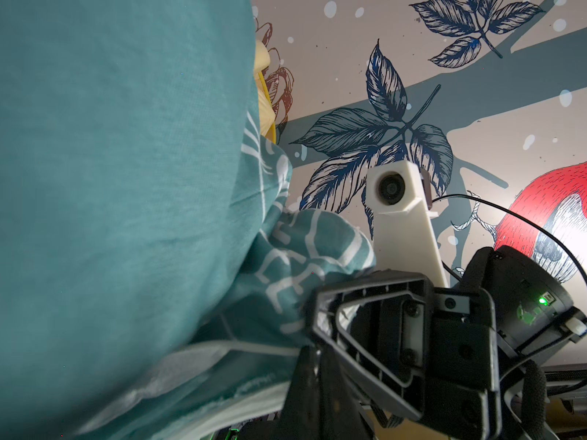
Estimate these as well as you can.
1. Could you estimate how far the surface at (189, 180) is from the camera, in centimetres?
7 cm
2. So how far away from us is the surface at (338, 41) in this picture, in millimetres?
437 mm
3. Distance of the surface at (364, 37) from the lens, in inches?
17 in
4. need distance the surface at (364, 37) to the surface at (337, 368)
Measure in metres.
0.50 m
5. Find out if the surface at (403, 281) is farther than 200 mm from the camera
No
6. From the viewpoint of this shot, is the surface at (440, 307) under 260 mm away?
Yes
